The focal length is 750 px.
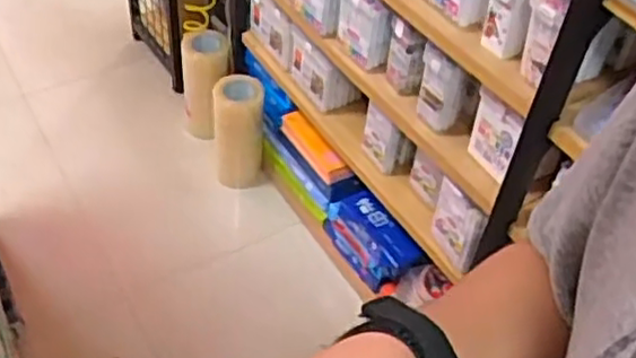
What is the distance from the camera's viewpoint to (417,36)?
1329 millimetres

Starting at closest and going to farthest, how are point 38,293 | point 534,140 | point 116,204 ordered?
point 534,140 → point 38,293 → point 116,204

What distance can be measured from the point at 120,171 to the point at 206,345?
1.797 feet

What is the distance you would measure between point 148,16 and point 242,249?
85.1cm

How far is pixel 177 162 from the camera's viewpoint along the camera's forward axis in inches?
79.09

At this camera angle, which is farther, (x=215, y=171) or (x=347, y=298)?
(x=215, y=171)

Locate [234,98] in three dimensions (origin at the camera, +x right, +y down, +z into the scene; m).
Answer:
(-0.208, -0.199, 1.841)

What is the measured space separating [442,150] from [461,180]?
63 mm

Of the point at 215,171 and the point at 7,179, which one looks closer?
the point at 7,179

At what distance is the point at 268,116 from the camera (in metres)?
1.92

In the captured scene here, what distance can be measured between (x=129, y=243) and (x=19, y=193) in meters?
0.30

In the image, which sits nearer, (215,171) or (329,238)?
(329,238)

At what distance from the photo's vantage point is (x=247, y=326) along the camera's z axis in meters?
1.74

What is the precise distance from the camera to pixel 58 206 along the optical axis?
183.2 centimetres

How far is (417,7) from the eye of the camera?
4.079 feet

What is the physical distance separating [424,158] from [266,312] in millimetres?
578

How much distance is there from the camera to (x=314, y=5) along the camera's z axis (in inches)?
58.60

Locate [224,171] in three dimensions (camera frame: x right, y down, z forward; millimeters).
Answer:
(-249, -21, 1976)

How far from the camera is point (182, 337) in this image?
1.70 m

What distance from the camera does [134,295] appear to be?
1733mm

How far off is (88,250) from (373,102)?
2.609ft

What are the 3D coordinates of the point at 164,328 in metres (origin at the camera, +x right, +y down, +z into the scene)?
(-0.350, 0.339, 1.701)

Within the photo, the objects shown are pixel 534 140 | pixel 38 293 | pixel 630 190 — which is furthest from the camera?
pixel 38 293
